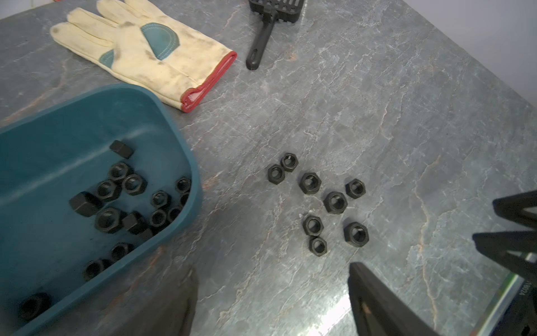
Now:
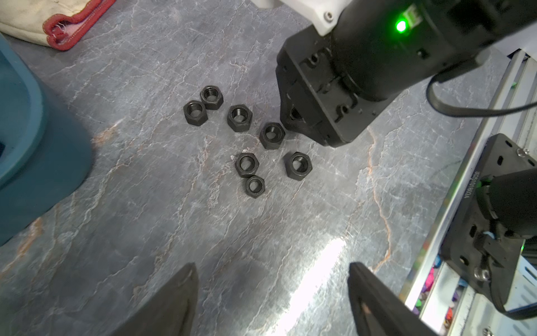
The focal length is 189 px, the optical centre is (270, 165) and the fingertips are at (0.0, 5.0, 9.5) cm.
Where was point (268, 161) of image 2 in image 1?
[329, 224]
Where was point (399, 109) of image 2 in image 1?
[455, 191]
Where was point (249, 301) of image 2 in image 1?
out of view
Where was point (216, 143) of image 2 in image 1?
[288, 201]
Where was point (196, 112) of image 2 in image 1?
[275, 172]
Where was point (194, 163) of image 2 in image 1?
[270, 215]
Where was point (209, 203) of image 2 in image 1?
[279, 253]
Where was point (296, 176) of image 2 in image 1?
[354, 244]
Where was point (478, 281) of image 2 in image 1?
out of view
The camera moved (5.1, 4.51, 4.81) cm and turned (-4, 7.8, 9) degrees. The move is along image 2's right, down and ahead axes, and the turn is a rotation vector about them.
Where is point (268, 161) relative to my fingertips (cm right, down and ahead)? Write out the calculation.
Match in image 1: (329, 224)
Lens distortion: small
Without the rotation = (329, 224) rotated by (4, -7.8, -9) degrees = (308, 201)
Shift in x = 308 - 268 = 40 px
Pixels from centre = 308 - 270 = 38 px
Depth = (focal length * move right - pixels from centre * move ahead) / shift = (189 * 5.1 - 38 * 4.81) / 40 = (963.9 - 182.78) / 40 = 781.12 / 40 = 19.5 cm
Right of the camera = (x - centre x) * depth / focal length = (268 - 270) * 19.5 / 189 = -0.2 cm
Down from the camera = (y - centre y) * depth / focal length = (161 - 165) * 19.5 / 189 = -0.4 cm
From the fingertips = (right, down, depth) - fingertips = (-0.2, -0.4, 19.5) - (0.0, 5.0, 9.5) = (-0.2, -5.4, 10.0) cm
Between the fingers? no
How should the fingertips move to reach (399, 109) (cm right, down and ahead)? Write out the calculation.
Match in image 1: (455, 191)
Lens distortion: small, but non-square pixels can throw off triangulation
Estimated depth: about 24.4 cm
Right of the camera: about 16.7 cm
Down from the camera: about -6.7 cm
From the fingertips = (right, down, depth) - fingertips = (16.7, -6.7, 24.4) - (0.0, 5.0, 9.5) = (16.7, -11.7, 14.9) cm
Between the fingers? no
